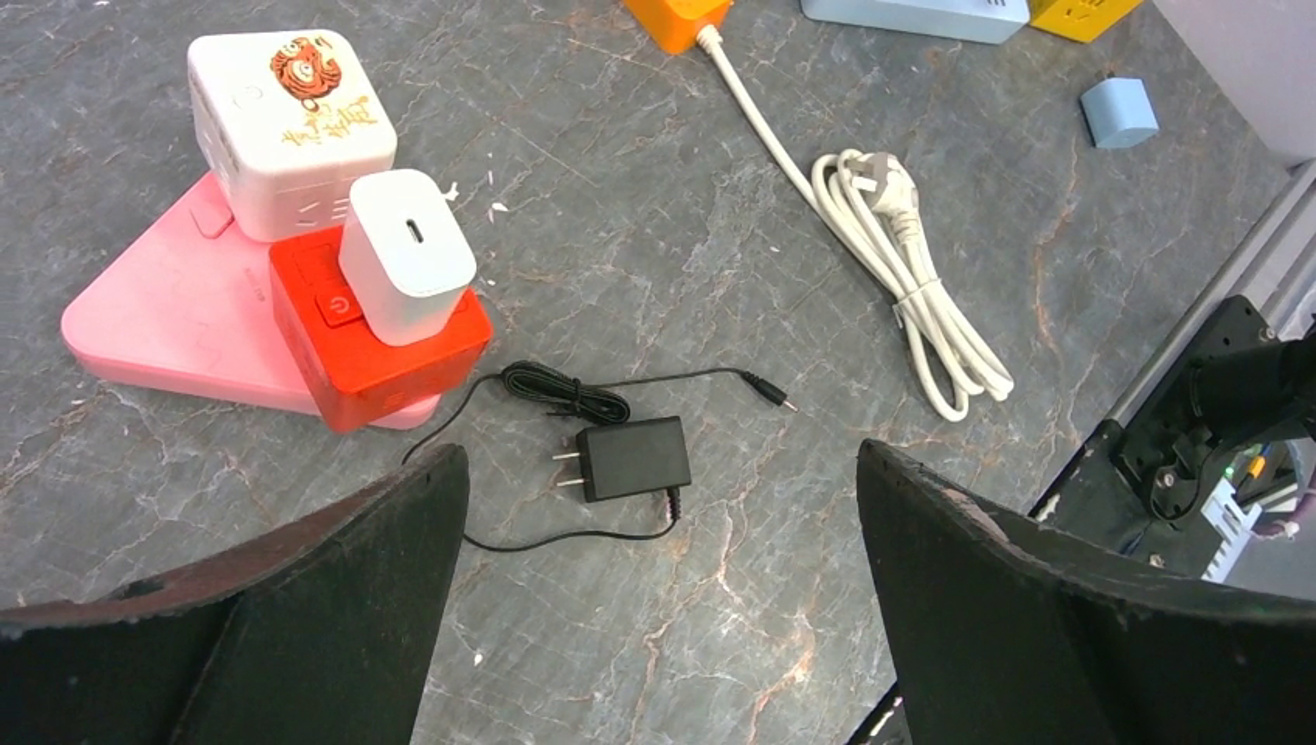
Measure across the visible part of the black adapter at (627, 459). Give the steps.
Real size ≈ 5.1 cm
Opposite edges: (580, 466), (686, 452)
Size in the image = √((686 - 580)² + (466 - 452)²) = 107 px
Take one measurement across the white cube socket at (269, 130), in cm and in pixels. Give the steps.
Real size ≈ 6.9 cm
Opposite edges: (202, 148), (379, 102)
Size in the image = √((379 - 202)² + (148 - 102)²) = 183 px
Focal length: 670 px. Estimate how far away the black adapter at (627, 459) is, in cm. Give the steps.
Depth = focal length · real size / size in the image = 670 · 5.1 / 107 = 31.9 cm
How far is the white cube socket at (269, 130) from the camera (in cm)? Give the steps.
Depth = focal length · real size / size in the image = 670 · 6.9 / 183 = 25.3 cm
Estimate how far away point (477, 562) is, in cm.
31.0
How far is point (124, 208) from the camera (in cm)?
29.8
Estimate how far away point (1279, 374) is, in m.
0.408
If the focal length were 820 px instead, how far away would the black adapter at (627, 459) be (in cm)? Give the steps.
Depth = focal length · real size / size in the image = 820 · 5.1 / 107 = 39.1 cm
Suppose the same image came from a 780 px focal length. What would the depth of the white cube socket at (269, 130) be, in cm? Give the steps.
Depth = focal length · real size / size in the image = 780 · 6.9 / 183 = 29.4 cm
